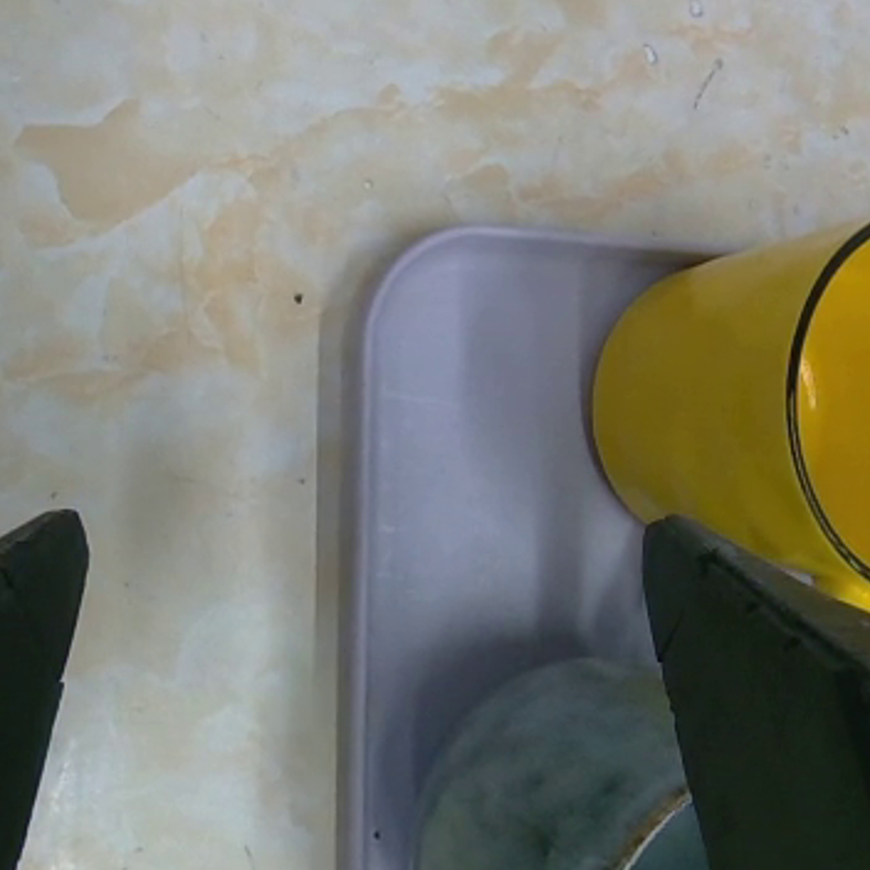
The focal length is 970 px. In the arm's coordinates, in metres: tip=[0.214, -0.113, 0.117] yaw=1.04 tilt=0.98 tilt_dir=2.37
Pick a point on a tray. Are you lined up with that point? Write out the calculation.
Tray: pixel (490, 564)
Going straight down, the gripper lands at: (234, 517)
Offset right in the image ≈ 0.072 m
Offset up in the image ≈ -0.014 m
Image right, in the arm's axes = (cos(yaw), sin(yaw)) = (cos(1.04), sin(1.04)) = (0.506, 0.862)
Image up, in the arm's axes = (-sin(yaw), cos(yaw)) = (-0.862, 0.506)
Move = offset right × image right + offset up × image up = 0.072 × (0.506, 0.862) + (-0.014) × (-0.862, 0.506) = (0.049, 0.055) m
New position = tip + move = (0.214, -0.113) + (0.049, 0.055) = (0.263, -0.058) m
Length of the move = √(0.049² + 0.055²) = 0.074 m
Lined up (within 0.02 m)? 0.074 ≥ 0.02, so no
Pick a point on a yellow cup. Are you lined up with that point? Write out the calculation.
Yellow cup: pixel (848, 396)
Going straight down, the gripper lands at: (234, 517)
Offset right in the image ≈ 0.176 m
Offset up in the image ≈ 0.034 m
Image right, in the arm's axes = (cos(yaw), sin(yaw)) = (cos(1.04), sin(1.04)) = (0.506, 0.862)
Image up, in the arm's axes = (-sin(yaw), cos(yaw)) = (-0.862, 0.506)
Move = offset right × image right + offset up × image up = 0.176 × (0.506, 0.862) + 0.034 × (-0.862, 0.506) = (0.060, 0.169) m
New position = tip + move = (0.214, -0.113) + (0.060, 0.169) = (0.274, 0.056) m
Length of the move = √(0.060² + 0.169²) = 0.179 m
Lined up (within 0.02 m)? 0.179 ≥ 0.02, so no
